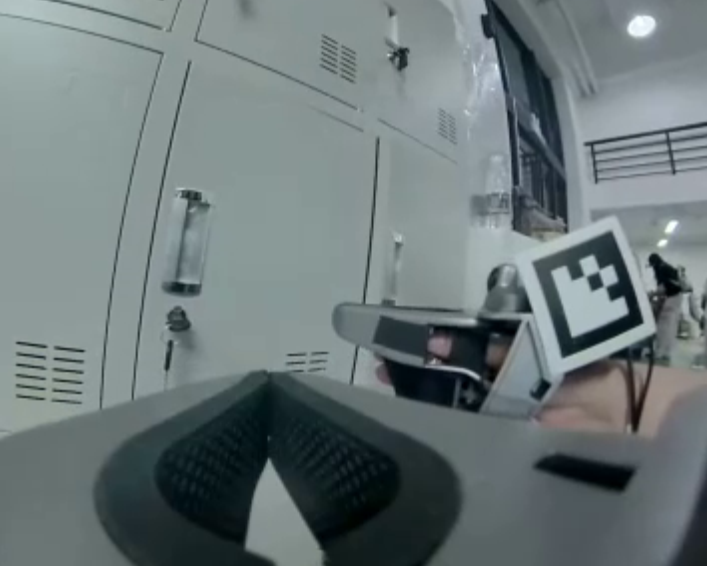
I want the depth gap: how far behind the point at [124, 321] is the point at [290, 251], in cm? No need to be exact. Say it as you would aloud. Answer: Twelve centimetres
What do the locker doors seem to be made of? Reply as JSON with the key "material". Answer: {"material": "painted metal"}
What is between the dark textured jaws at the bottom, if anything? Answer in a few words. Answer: A pale, pointed white or grey shape
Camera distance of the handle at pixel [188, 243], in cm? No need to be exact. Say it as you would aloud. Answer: Twenty-seven centimetres
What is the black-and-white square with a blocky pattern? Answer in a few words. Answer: A fiducial marker tag
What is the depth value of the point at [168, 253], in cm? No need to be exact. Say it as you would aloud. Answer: Twenty-six centimetres
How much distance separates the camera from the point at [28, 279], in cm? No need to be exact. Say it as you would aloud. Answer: Seventeen centimetres
